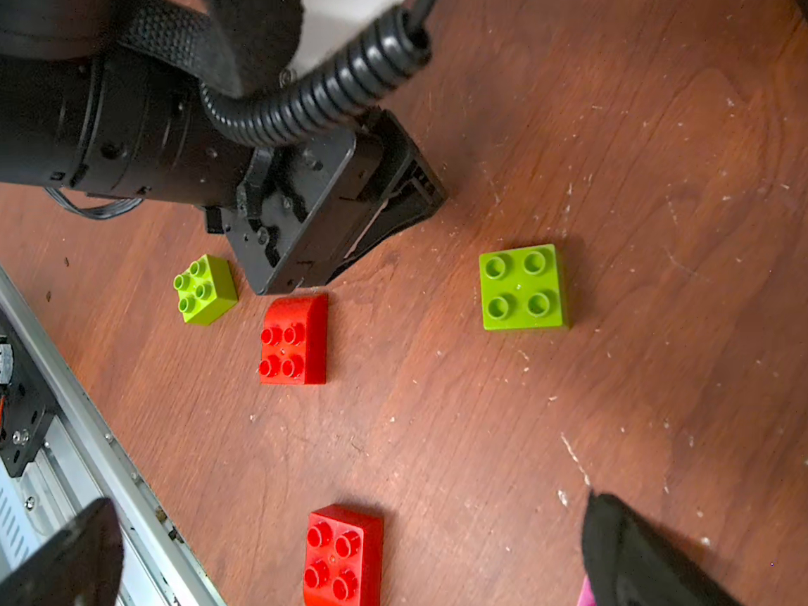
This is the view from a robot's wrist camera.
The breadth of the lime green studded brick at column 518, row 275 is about 32 mm.
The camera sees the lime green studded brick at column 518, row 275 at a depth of 197 mm.
